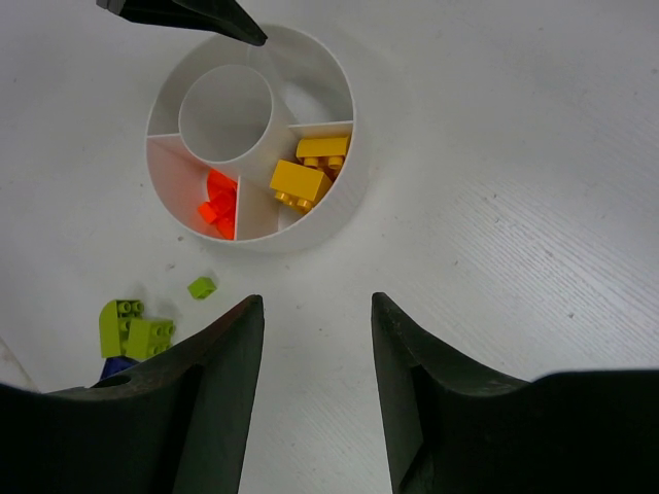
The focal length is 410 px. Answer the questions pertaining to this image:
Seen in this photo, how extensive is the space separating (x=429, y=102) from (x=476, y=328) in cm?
17.9

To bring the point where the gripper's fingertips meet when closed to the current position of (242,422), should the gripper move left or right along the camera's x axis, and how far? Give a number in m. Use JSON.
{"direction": "left", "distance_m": 0.020}

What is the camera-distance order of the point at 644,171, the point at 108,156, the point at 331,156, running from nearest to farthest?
the point at 331,156 < the point at 644,171 < the point at 108,156

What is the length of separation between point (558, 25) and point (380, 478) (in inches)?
14.41

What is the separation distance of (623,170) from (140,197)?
39.6 centimetres

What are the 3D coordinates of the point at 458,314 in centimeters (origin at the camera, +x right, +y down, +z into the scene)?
(9.3, 4.7, 29.9)

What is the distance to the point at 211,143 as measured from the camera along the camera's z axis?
0.846 ft

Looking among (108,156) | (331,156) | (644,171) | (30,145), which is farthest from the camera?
(30,145)

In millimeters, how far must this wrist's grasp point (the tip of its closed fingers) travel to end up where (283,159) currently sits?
131

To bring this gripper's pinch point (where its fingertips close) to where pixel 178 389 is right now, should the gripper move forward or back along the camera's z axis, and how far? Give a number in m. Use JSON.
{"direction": "back", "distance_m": 0.080}

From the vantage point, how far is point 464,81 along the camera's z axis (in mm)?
318

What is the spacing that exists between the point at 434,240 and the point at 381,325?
204 mm

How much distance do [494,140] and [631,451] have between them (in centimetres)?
31.1

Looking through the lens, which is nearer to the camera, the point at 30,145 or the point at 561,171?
the point at 561,171

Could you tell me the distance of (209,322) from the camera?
34.7cm

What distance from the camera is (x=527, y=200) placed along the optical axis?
0.973 ft

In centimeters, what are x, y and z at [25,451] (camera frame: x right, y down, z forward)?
(-3.0, 2.0, 3.9)

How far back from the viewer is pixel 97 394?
0.06 meters

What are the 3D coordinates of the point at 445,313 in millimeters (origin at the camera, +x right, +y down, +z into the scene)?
(84, 47, 301)

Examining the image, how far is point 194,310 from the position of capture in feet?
1.15

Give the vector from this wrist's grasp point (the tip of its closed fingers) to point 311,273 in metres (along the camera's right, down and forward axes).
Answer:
(-0.011, 0.000, 0.180)

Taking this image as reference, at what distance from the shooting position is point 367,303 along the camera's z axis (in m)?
0.32

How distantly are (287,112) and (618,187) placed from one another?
23.4 centimetres

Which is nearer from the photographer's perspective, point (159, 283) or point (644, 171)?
point (644, 171)

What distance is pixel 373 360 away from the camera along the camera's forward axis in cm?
31.0

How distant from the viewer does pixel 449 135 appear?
31.6cm
